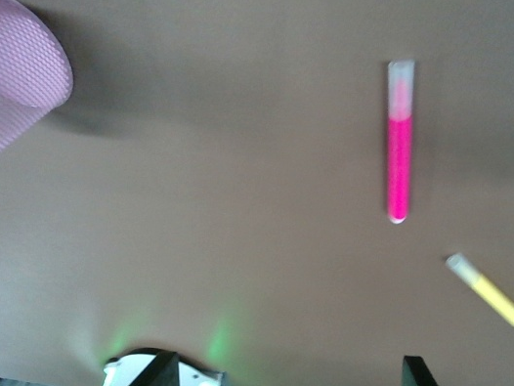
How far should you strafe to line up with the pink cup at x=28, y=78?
Left: 170 mm.
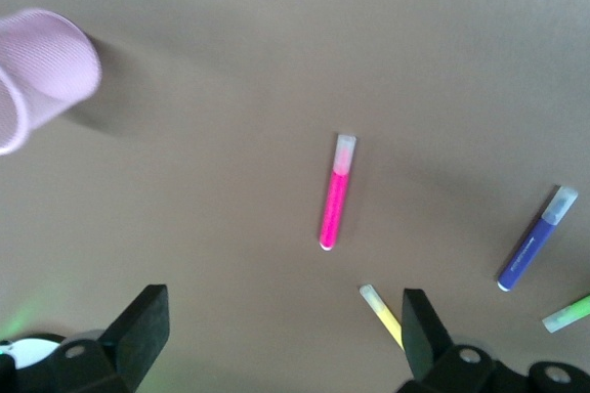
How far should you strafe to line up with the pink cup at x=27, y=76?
Left: 188 mm.
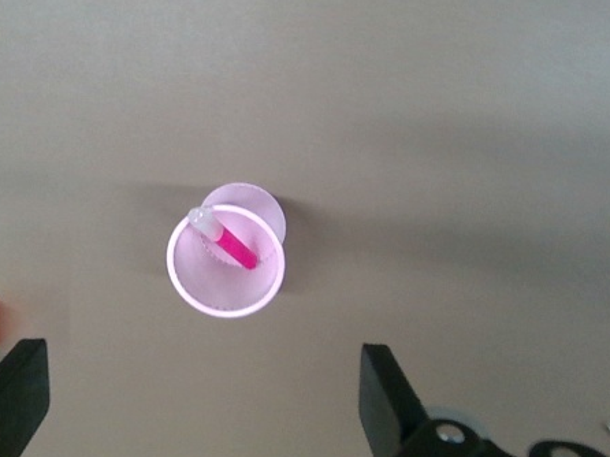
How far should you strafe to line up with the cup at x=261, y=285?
Right: 30 mm.
